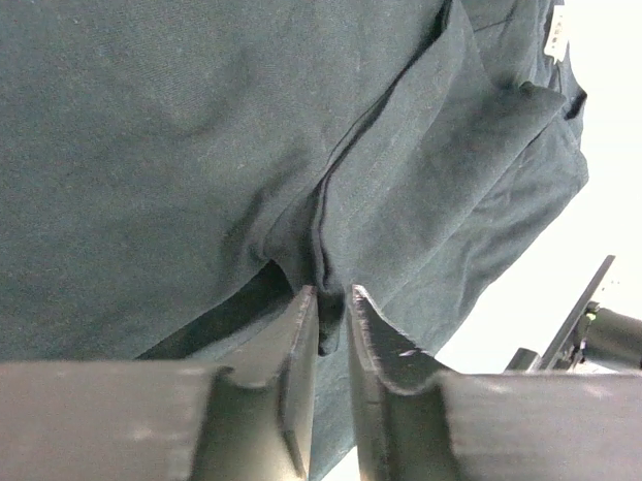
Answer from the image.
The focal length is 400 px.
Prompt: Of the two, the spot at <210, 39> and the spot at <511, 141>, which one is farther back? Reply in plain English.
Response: I'd go with the spot at <511, 141>.

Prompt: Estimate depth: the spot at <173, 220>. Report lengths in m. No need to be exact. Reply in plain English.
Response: Maybe 0.14 metres.

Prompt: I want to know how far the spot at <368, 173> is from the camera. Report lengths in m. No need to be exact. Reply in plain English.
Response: Somewhere near 0.18 metres.

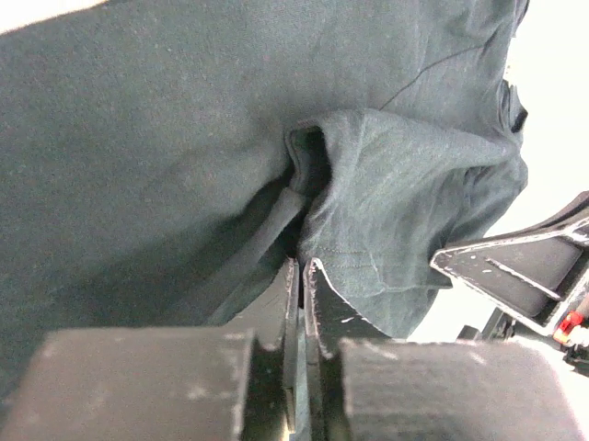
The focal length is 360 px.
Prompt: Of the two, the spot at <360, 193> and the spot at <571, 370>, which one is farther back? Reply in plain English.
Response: I'd go with the spot at <571, 370>.

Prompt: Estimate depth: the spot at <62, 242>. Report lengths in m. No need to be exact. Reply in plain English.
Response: Maybe 0.10 metres.

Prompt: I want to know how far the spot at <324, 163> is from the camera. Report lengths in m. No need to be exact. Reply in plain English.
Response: Somewhere near 0.16 metres.

